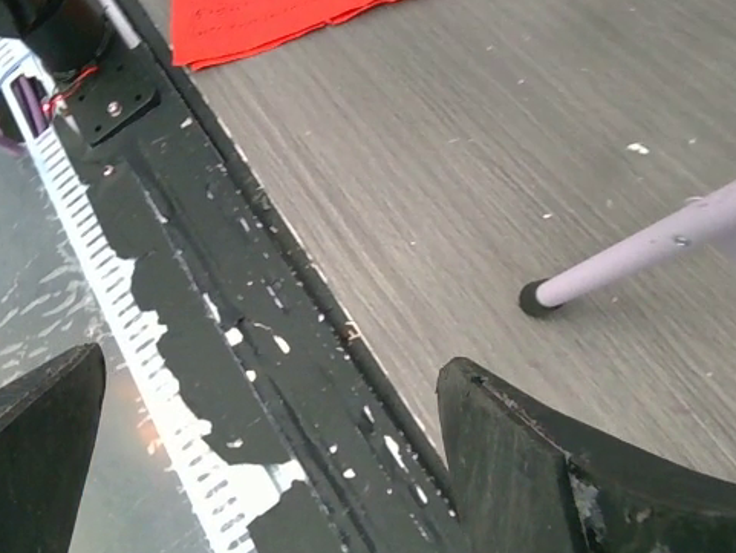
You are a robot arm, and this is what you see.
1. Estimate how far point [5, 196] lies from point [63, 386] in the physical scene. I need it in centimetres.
Around 46.8 centimetres.
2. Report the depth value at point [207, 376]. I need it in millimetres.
Roughly 410 millimetres.
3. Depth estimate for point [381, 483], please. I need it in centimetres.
Roughly 36.5 centimetres.
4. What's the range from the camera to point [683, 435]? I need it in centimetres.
About 34.2 centimetres from the camera.
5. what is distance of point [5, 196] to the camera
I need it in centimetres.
Approximately 50.9 centimetres.
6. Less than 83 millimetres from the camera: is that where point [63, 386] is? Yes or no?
no
